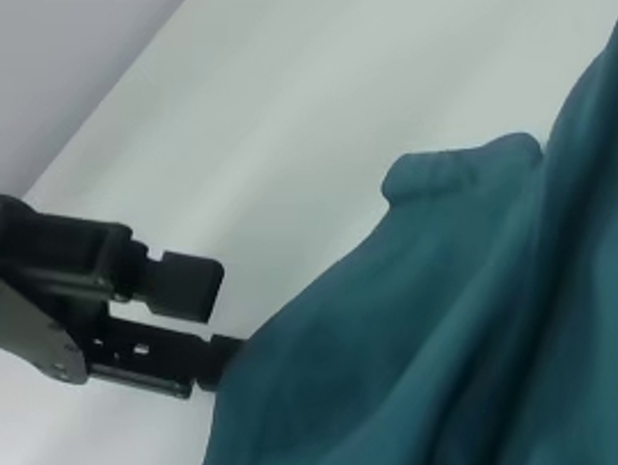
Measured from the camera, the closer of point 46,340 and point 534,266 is point 534,266.
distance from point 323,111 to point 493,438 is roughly 10 in
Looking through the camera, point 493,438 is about 14 in away.
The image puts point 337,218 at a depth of 20 in.
